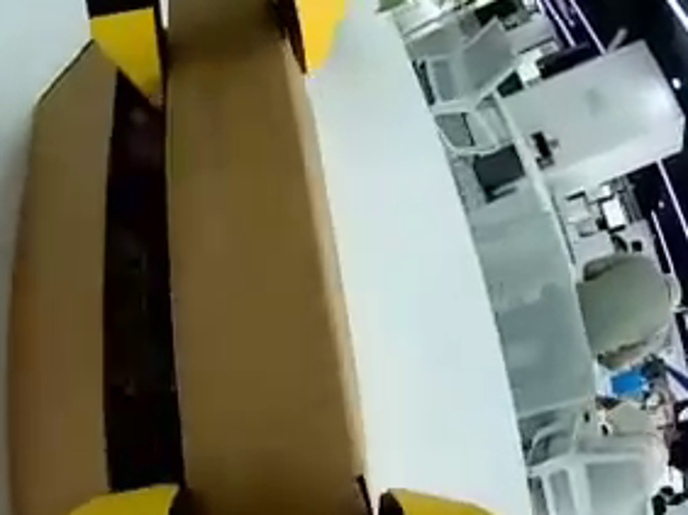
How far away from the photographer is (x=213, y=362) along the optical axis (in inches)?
4.61

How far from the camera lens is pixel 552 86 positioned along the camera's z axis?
5383mm

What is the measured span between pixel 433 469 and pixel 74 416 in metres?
0.44

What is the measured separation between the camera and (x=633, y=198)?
5246mm

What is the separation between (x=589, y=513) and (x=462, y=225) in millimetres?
1871

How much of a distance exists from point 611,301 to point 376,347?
2271 millimetres

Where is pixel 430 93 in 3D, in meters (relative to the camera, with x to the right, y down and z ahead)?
(0.454, -0.815, 2.505)

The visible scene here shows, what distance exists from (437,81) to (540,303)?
169.3cm

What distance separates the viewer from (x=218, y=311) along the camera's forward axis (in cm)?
12.2

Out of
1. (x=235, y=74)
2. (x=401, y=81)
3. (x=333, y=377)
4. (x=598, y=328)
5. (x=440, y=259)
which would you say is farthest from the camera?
(x=598, y=328)

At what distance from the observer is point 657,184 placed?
201.75 inches

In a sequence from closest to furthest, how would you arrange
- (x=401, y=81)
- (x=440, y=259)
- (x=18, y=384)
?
(x=18, y=384) → (x=440, y=259) → (x=401, y=81)

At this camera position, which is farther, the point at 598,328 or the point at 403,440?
the point at 598,328

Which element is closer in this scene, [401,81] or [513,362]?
[401,81]

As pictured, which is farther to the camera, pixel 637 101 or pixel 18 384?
pixel 637 101

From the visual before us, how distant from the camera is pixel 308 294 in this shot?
0.12 m

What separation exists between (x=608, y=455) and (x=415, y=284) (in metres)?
1.91

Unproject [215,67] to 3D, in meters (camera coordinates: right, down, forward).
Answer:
(-0.040, -0.062, 0.156)

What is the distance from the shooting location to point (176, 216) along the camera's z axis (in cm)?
13.3

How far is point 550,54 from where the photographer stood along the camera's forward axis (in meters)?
5.49

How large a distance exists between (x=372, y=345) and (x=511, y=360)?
2.505 feet

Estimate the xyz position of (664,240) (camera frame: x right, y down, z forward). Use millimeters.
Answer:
(3602, -194, 4976)

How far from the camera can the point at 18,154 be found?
0.23m
